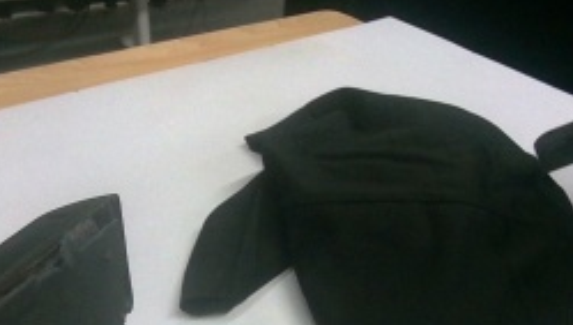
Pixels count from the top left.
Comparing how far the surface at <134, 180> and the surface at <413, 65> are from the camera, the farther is the surface at <413, 65>.
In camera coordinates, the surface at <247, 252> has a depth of 26.8cm.
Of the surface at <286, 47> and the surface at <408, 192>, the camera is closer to the surface at <408, 192>.
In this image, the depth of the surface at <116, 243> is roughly 8.5cm.
